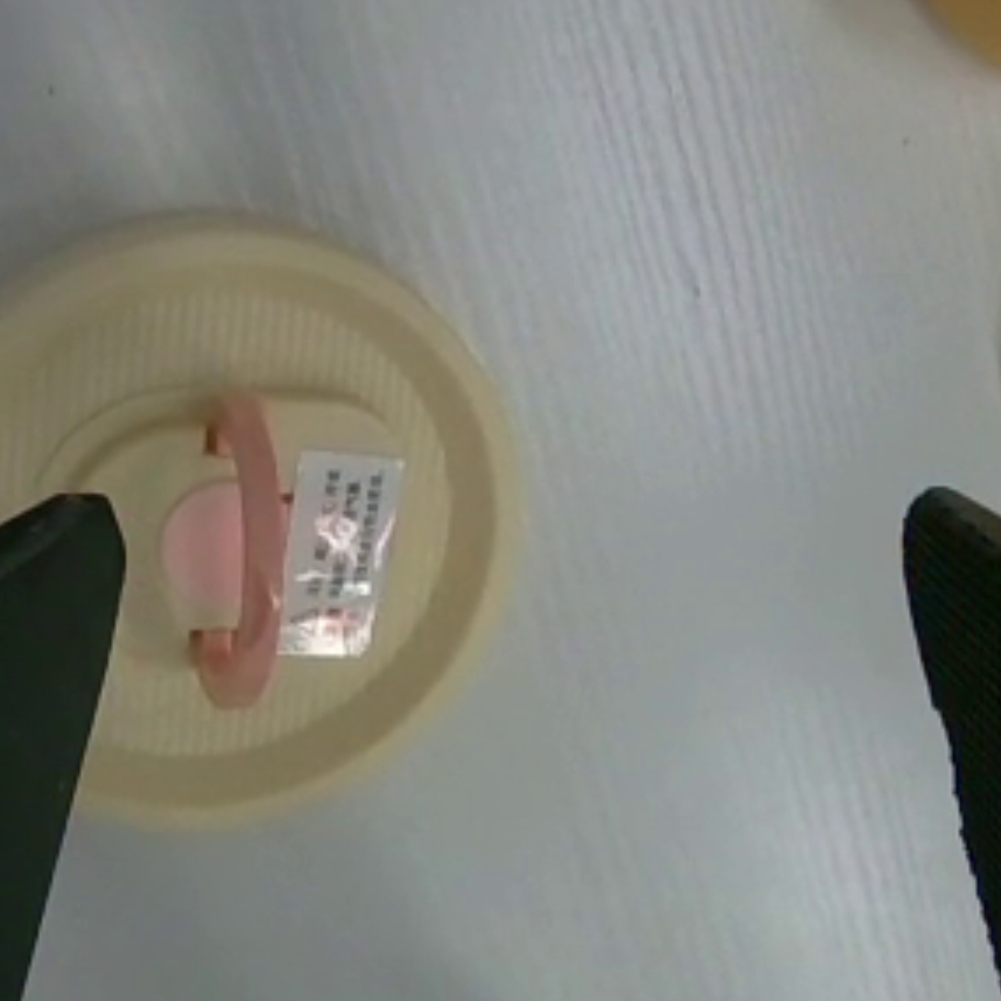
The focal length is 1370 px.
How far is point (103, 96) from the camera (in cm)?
23.9
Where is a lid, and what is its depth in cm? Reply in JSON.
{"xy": [236, 383], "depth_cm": 24.5}
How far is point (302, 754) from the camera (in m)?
0.27
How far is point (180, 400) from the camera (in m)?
0.24
